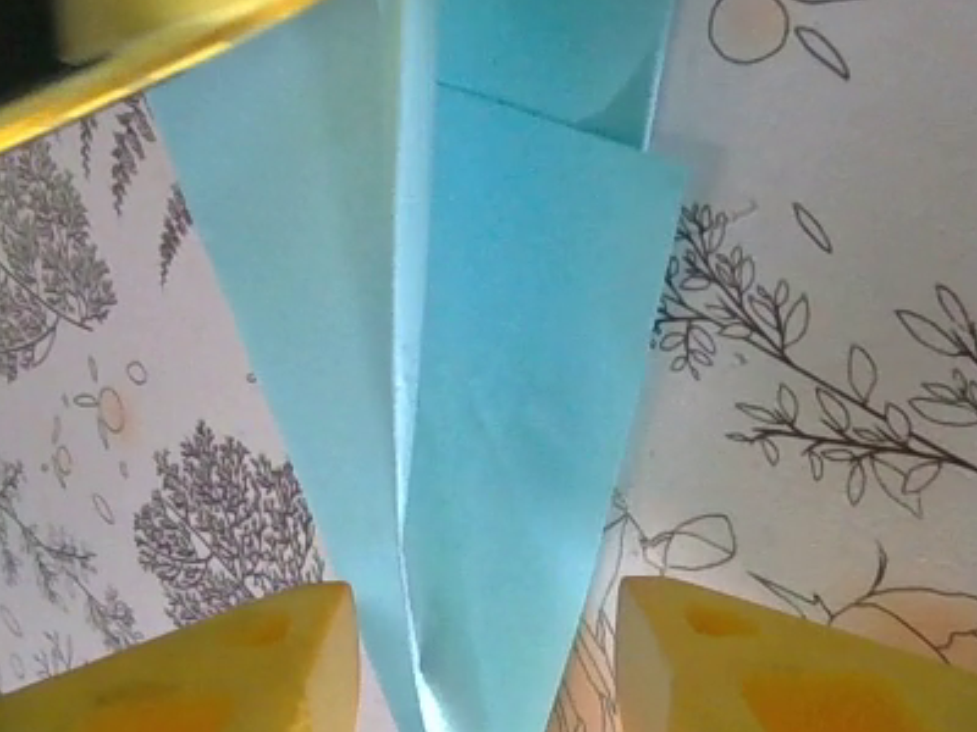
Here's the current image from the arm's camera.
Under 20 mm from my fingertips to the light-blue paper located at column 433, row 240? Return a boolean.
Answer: false
